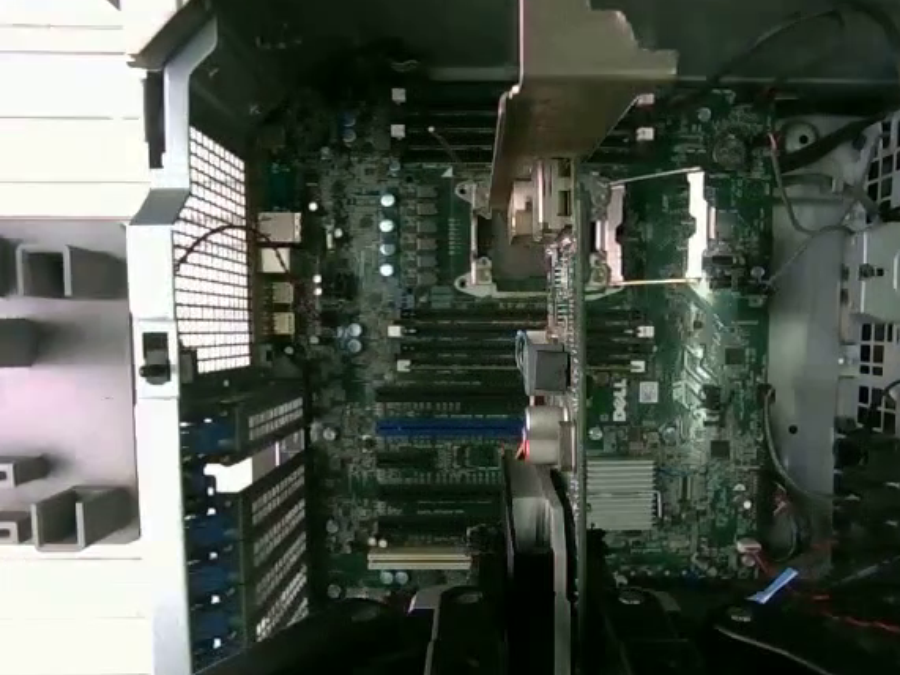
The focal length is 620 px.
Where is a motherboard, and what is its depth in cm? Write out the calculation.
Location: (401, 297)
Endpoints: (267, 340), (766, 340)
Size in pixels = 766 - 267 = 499 px
Actual size ≈ 30.4 cm
Depth = focal length · actual size / size in pixels = 620 · 30.4 / 499 = 37.8 cm
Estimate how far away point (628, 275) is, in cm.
37.2
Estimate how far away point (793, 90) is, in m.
0.379
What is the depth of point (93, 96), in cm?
38.6
